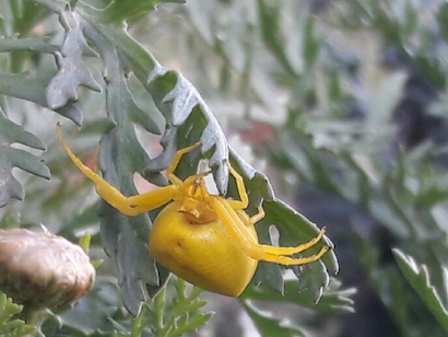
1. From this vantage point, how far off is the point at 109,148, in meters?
Somewhere near 0.08 meters.
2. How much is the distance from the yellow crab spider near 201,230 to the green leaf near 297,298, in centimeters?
Close to 1 centimeter.
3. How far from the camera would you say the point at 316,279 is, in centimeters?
8 centimeters from the camera.
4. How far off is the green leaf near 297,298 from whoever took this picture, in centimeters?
I'd say 9 centimeters.
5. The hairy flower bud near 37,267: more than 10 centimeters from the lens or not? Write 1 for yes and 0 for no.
0
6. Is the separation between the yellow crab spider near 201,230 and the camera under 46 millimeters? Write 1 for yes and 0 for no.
0
